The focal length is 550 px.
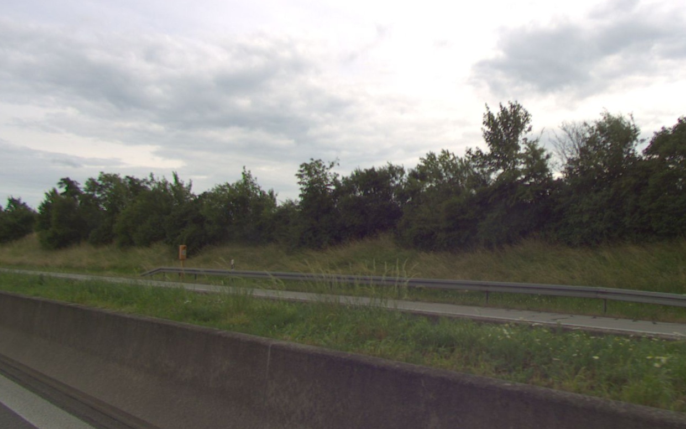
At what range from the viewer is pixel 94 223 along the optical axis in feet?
204

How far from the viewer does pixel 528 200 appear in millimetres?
23801

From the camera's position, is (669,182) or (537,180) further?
(537,180)

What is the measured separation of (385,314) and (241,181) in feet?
90.6

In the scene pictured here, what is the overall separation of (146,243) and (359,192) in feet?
88.8

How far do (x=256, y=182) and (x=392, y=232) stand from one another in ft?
47.1

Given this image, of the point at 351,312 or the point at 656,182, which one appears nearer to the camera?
the point at 351,312

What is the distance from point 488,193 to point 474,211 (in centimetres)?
120

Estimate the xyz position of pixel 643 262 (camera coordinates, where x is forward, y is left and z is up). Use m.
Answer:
(18.95, -10.94, -1.69)

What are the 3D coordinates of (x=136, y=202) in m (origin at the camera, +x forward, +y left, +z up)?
(67.12, 23.63, 1.29)

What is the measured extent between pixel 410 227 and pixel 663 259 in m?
12.9

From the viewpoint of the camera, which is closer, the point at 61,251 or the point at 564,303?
the point at 564,303

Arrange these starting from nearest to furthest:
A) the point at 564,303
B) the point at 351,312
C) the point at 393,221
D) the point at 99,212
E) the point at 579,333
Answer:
the point at 579,333 < the point at 351,312 < the point at 564,303 < the point at 393,221 < the point at 99,212

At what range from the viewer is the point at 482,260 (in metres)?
23.5

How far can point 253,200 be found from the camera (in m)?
41.5

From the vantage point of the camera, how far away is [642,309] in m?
14.4

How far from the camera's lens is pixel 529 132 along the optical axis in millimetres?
27152

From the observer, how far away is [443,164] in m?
34.5

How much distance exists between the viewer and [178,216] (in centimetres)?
4663

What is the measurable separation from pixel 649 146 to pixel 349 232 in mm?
16934

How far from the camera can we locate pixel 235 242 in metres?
40.8

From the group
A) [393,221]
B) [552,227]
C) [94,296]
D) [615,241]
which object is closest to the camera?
[94,296]

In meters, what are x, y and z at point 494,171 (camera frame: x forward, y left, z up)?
(27.01, -7.60, 2.07)
